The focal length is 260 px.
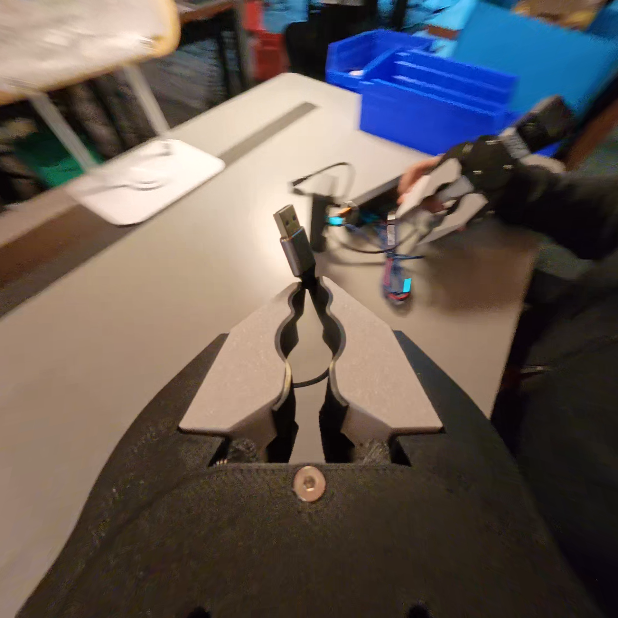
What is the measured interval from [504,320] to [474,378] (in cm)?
11.0

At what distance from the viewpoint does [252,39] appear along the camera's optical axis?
3.380m

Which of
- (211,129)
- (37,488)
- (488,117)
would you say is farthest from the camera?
(211,129)

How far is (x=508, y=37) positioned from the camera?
66.9 centimetres

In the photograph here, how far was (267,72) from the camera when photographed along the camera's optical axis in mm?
2701

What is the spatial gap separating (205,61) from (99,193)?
144.44 inches

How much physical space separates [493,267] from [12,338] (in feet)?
2.221

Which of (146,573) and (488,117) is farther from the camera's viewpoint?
(488,117)

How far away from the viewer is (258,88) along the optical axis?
2.316 ft

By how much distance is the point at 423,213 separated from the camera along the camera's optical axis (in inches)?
18.38

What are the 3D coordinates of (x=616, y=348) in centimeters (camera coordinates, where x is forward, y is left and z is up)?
(24.6, -29.1, -3.8)

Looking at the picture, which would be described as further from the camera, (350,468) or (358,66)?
(358,66)

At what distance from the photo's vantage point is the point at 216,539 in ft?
0.143

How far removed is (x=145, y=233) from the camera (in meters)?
0.419

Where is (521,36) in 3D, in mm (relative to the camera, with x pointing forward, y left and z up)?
(653, -536, 686)

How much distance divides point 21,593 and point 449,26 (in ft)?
7.169

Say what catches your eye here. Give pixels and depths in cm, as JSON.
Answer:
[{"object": "dark hub", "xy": [374, 197], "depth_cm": 41.3}]

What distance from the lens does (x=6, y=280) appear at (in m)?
0.360
